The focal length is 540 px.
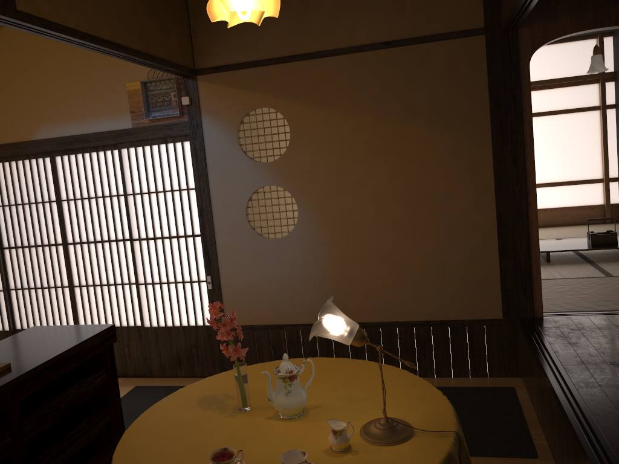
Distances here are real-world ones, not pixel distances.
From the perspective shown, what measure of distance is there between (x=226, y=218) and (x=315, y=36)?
60.6 inches

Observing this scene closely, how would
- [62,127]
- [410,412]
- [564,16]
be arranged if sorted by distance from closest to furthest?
1. [410,412]
2. [564,16]
3. [62,127]

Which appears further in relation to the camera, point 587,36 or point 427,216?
point 587,36

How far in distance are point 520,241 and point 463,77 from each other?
1218 mm

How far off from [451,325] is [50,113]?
3.66 meters

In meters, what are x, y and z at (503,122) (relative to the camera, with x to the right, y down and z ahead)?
(1.34, -0.65, 3.70)

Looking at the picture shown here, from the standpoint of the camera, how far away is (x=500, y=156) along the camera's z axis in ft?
12.2

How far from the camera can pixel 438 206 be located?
3.87 metres

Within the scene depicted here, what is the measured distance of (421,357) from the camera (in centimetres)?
402

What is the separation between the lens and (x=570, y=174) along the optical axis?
11.4 m

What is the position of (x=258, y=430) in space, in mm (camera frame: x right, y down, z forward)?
(-196, 820, 2053)

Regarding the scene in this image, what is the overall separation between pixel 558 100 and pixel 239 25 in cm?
942

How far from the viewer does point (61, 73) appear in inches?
174

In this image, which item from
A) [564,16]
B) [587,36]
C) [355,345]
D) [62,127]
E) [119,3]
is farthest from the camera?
[587,36]

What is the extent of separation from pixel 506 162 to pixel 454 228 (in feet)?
1.89

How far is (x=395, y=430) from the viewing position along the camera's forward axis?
6.26ft

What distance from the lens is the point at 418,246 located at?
3937 millimetres

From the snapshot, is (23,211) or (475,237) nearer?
(475,237)

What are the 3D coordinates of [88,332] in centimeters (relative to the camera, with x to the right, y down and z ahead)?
(-108, 57, 263)

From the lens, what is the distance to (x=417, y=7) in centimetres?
374

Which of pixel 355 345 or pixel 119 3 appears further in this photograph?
pixel 119 3

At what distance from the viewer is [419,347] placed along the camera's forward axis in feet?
13.2

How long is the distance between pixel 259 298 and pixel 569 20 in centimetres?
296
